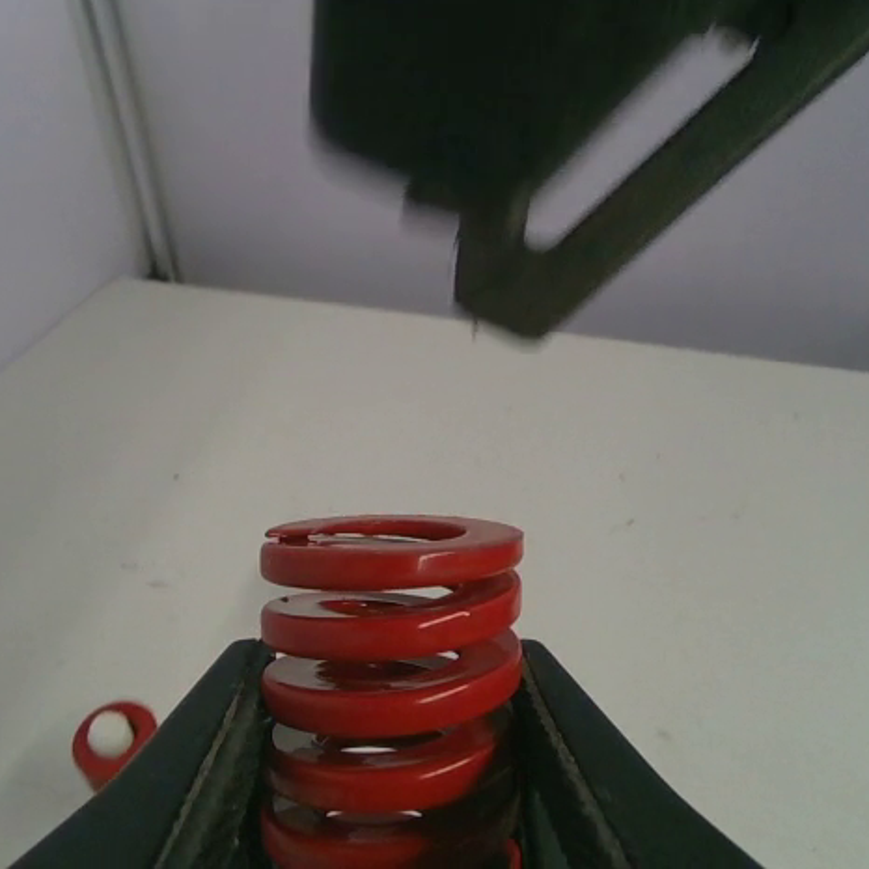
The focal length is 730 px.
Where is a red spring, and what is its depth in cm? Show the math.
Position in the image: (390, 761)
Edge pixels: (263, 692), (513, 692)
Apparent span = 513 - 263 = 250 px
True span ≈ 2.8 cm
Depth = focal length × true span / apparent span = 730 × 2.8 / 250 = 8.2 cm
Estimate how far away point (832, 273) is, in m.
0.557
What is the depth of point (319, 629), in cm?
8.3
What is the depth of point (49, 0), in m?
0.553
